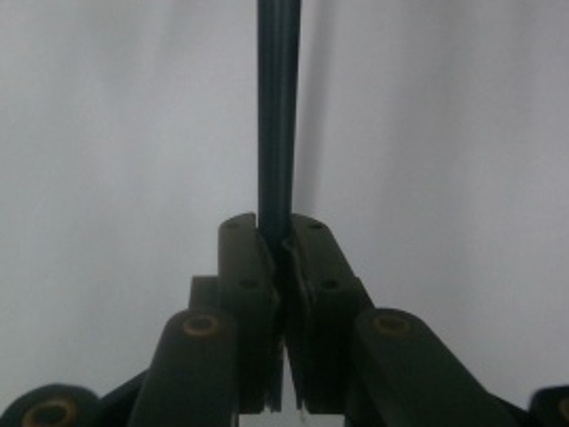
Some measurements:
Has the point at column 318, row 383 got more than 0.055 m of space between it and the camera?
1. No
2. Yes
2
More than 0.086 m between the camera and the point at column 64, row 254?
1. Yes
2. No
1
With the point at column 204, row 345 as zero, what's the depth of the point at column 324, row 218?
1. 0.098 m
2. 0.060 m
1
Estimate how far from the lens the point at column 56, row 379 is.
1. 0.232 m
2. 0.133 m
2
